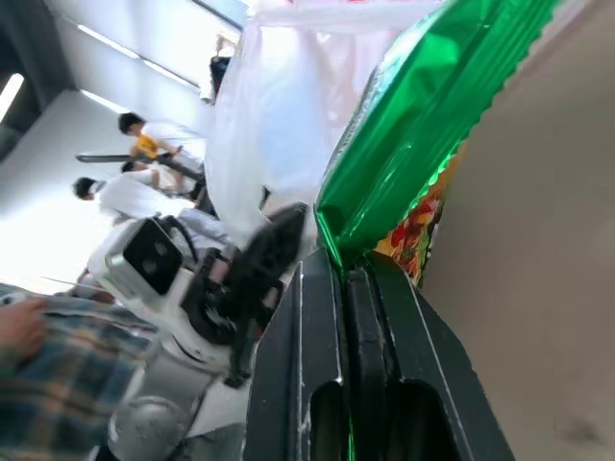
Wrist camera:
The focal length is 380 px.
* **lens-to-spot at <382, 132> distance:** 6.6cm.
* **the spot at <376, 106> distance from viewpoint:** 6.6cm.
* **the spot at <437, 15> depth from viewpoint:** 6.2cm.
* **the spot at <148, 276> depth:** 23.0cm.
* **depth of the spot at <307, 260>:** 7.9cm.
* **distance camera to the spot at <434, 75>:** 6.2cm.
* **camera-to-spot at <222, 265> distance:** 23.6cm.
